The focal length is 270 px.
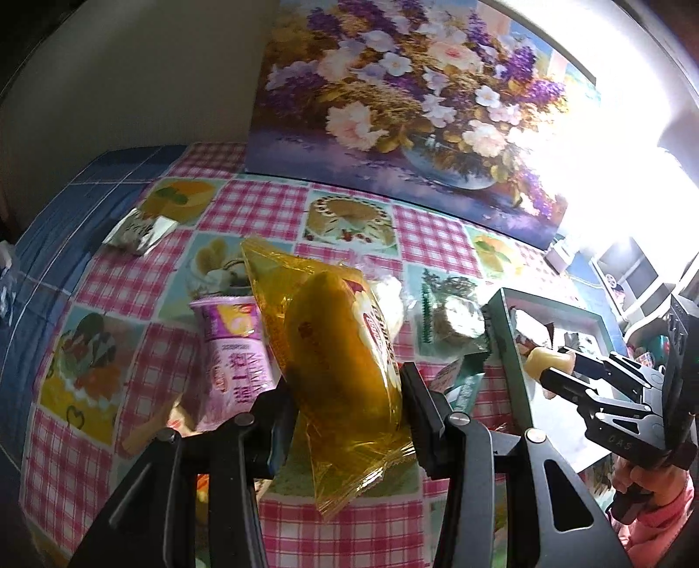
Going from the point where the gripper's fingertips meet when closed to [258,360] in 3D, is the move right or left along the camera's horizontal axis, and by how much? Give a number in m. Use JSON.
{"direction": "left", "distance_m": 0.061}

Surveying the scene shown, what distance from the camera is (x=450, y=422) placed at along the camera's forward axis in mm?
74

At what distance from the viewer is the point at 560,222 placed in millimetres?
401

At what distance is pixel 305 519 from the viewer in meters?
0.138

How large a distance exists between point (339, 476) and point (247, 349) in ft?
0.372

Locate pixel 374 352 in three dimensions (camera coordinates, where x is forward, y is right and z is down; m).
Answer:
(0.089, 0.009, 0.017)

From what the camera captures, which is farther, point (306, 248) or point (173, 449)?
point (306, 248)

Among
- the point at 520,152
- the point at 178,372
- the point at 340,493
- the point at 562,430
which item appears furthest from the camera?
the point at 520,152

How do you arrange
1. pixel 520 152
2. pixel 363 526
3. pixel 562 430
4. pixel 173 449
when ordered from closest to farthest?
1. pixel 173 449
2. pixel 363 526
3. pixel 562 430
4. pixel 520 152

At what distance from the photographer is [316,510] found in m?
0.144

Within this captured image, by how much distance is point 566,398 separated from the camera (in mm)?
146

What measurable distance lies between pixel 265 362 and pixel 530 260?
46.1 cm

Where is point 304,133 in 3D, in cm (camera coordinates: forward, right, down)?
(32.5, -6.2, -23.9)

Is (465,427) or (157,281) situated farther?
(157,281)

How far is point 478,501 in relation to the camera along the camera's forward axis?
42mm

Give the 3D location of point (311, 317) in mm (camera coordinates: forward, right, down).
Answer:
(93, -13, 6)

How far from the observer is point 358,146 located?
0.341 metres

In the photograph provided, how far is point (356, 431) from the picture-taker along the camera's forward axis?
0.283 feet

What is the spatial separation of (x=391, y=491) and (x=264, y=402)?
5.70 inches

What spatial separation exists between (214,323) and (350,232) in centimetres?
20.0

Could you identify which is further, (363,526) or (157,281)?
(157,281)

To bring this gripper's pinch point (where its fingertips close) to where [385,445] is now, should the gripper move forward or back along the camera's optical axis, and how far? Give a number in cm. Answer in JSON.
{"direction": "back", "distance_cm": 4.2}

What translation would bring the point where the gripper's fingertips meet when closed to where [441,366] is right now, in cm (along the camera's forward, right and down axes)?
(10.6, 8.8, 2.8)

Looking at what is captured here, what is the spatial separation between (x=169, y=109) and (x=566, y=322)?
81.7cm

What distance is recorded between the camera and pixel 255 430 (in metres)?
0.072

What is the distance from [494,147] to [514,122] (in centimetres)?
6.2

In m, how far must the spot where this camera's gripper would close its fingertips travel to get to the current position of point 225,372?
0.084
